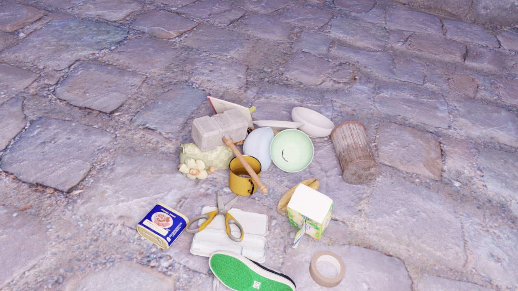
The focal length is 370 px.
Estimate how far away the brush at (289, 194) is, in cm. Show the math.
Opposite edges: (276, 210), (316, 179)
Actual size parallel to the image plane ≈ 16.2 cm
Size in pixels = √((316 - 276)² + (210 - 179)²) = 51 px
Depth = focal length · actual size / size in pixels = 370 · 16.2 / 51 = 117.5 cm
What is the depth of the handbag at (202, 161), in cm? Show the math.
Opposite edges: (179, 154), (232, 157)
Actual size parallel to the image plane ≈ 17.4 cm
Size in pixels = √((232 - 179)² + (157 - 154)²) = 53 px
Depth = focal length · actual size / size in pixels = 370 · 17.4 / 53 = 121.5 cm
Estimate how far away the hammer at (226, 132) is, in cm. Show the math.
Opposite edges: (236, 109), (263, 193)
Actual size parallel to the image plane ≈ 26.7 cm
Size in pixels = √((263 - 236)² + (193 - 109)²) = 88 px
Depth = focal length · actual size / size in pixels = 370 · 26.7 / 88 = 112.3 cm
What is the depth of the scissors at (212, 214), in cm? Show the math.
Opposite edges: (185, 230), (243, 230)
Actual size parallel to the image plane ≈ 17.0 cm
Size in pixels = 243 - 185 = 58 px
Depth = focal length · actual size / size in pixels = 370 · 17.0 / 58 = 108.4 cm
